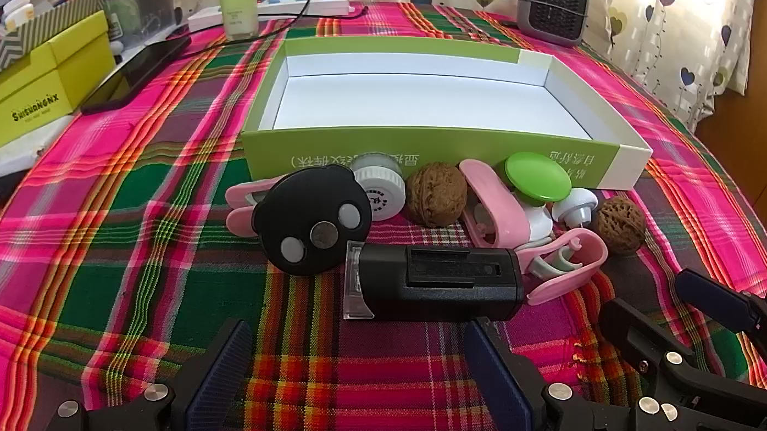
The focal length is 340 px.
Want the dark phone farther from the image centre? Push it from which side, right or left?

right

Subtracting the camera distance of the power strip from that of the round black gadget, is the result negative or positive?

negative

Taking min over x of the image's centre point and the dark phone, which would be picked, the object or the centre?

the object

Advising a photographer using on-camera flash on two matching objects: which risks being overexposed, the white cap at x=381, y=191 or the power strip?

the white cap

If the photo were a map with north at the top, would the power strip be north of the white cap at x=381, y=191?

yes

